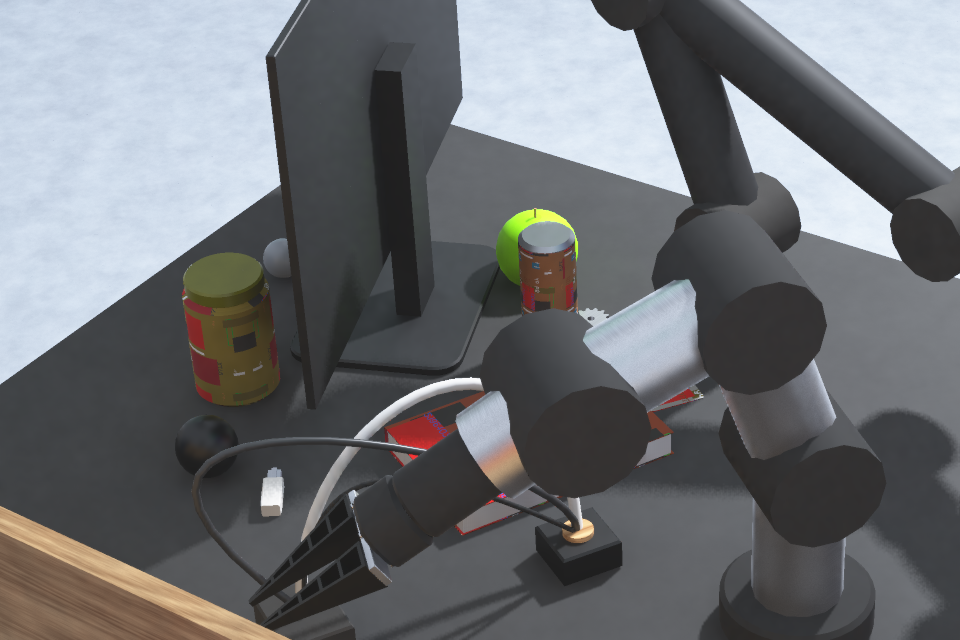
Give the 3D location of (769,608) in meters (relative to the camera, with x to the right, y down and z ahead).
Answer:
(0.231, 0.230, 1.863)

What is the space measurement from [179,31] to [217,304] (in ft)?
9.310

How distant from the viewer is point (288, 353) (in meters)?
2.256

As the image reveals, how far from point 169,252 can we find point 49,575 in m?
2.617

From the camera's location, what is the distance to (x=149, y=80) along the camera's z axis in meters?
4.698

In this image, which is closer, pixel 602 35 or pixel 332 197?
pixel 332 197

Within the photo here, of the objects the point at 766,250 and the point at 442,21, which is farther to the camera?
the point at 442,21

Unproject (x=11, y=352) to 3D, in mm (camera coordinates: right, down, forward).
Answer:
(-786, 55, 3926)

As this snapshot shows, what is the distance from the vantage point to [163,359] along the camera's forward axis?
225.9 centimetres

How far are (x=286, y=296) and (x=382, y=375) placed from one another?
0.574 ft

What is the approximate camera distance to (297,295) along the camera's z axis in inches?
77.77

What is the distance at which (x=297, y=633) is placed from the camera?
72.94 inches

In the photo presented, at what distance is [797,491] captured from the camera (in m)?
1.757

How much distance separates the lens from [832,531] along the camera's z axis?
179.0 cm

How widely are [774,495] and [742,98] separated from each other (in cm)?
282.6

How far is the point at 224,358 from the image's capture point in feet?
7.054

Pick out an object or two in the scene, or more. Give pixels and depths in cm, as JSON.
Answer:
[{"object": "plug", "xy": [272, 493], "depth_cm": 205.7}, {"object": "monitor", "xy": [371, 188], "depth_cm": 216.1}]

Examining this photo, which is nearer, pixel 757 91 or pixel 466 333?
pixel 757 91
